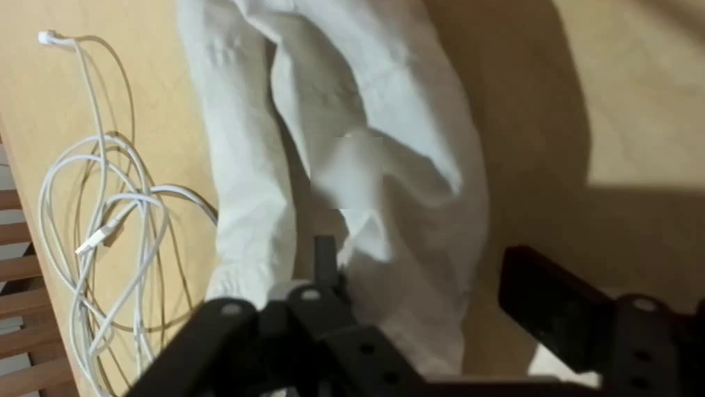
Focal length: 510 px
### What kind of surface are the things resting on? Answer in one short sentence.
They are resting on a light tan, wood-colored tabletop.

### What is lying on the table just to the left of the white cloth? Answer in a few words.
A loosely coiled white cable

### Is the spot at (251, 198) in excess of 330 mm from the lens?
no

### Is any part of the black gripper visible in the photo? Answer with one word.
Yes

